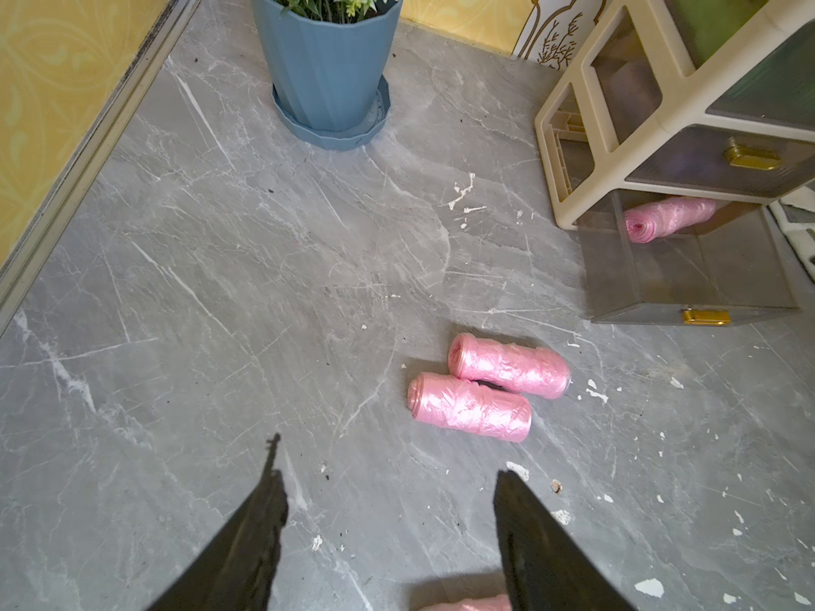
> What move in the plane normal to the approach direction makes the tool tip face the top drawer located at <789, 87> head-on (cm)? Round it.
right: 28 centimeters, up: 10 centimeters
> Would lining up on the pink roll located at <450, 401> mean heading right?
yep
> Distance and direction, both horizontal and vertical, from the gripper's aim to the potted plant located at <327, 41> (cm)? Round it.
left: 5 centimeters, up: 14 centimeters
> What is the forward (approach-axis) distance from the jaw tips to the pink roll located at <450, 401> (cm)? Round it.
approx. 15 centimeters
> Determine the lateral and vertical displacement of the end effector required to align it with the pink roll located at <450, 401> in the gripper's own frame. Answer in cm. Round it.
right: 5 centimeters, down: 11 centimeters
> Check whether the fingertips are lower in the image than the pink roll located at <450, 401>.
yep
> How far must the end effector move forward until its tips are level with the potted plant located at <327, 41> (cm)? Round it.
approx. 27 centimeters
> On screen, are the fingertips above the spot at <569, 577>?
yep
